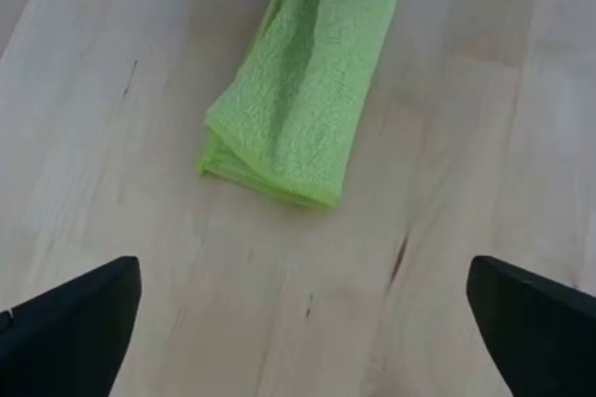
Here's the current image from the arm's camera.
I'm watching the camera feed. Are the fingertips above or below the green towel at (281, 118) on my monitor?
below

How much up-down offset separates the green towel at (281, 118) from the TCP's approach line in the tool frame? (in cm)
2.1 centimeters up

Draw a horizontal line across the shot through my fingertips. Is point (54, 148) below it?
no

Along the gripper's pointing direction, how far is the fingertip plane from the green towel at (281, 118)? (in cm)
11.9 centimeters

